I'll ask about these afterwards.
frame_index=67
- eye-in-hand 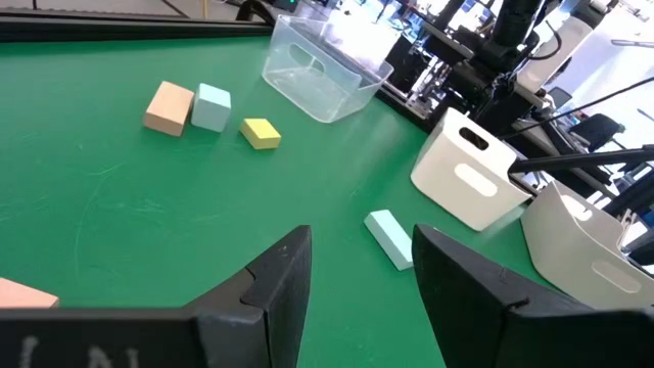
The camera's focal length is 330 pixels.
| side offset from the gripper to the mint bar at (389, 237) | 0.047m to the right. |
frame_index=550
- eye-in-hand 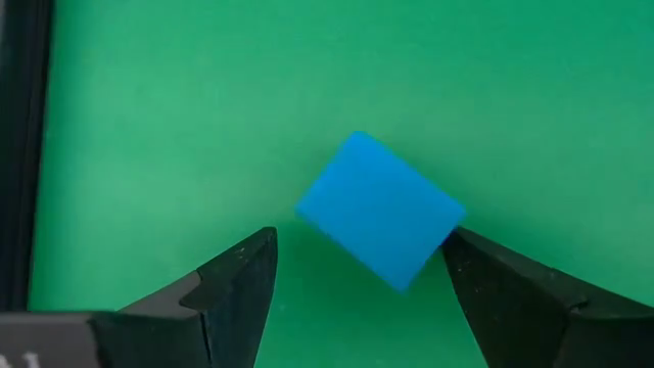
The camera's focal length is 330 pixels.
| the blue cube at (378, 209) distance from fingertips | 0.020m. |
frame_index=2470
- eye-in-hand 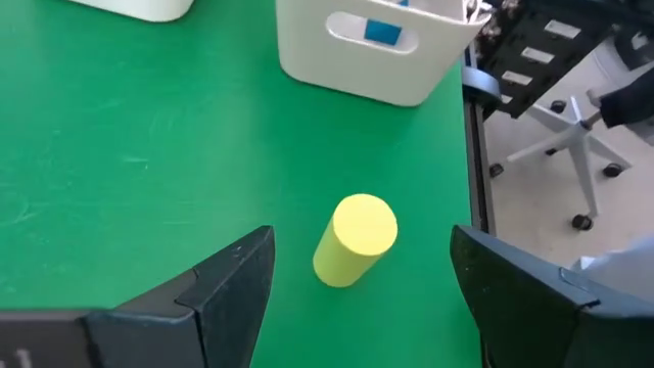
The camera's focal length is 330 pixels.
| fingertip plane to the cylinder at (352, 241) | 0.030m. |
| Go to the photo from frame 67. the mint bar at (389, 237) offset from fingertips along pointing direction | 0.187m. |
